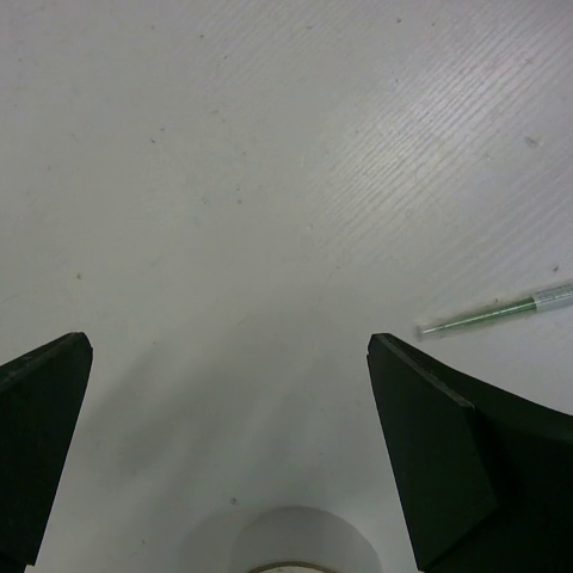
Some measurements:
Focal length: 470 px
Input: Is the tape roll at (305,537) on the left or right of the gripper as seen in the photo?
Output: right
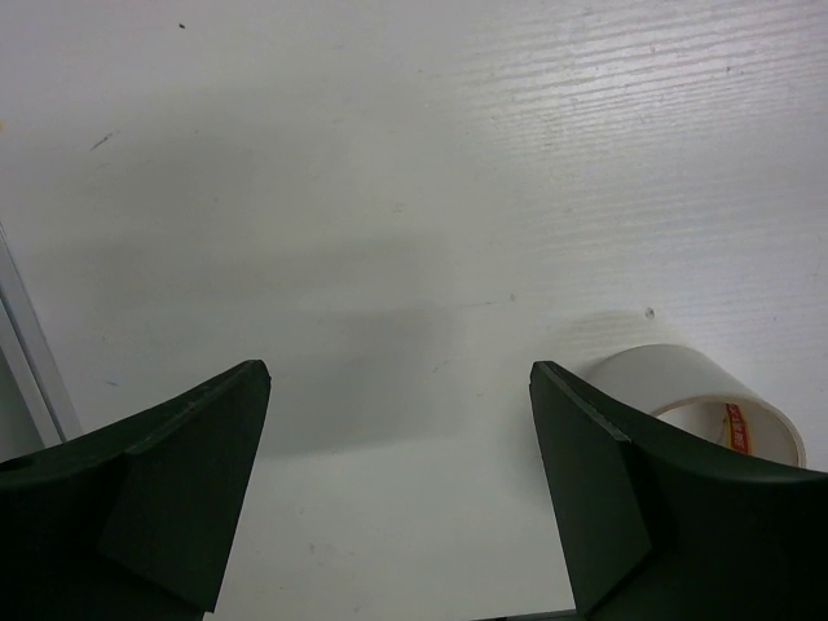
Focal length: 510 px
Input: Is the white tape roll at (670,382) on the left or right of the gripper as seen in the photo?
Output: right
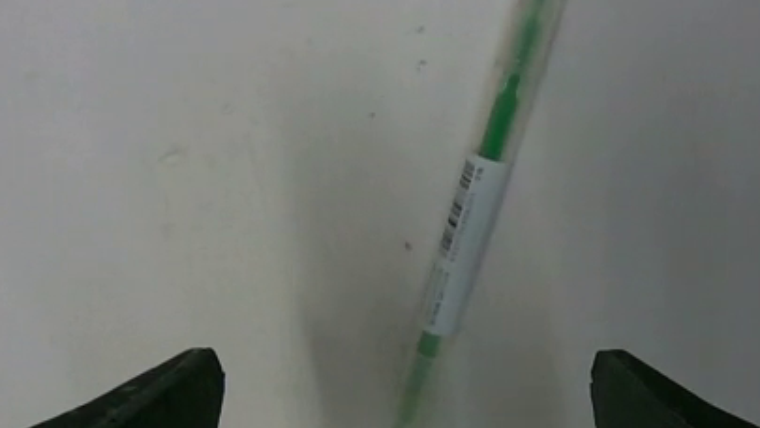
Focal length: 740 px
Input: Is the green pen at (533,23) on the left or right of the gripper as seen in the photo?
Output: right
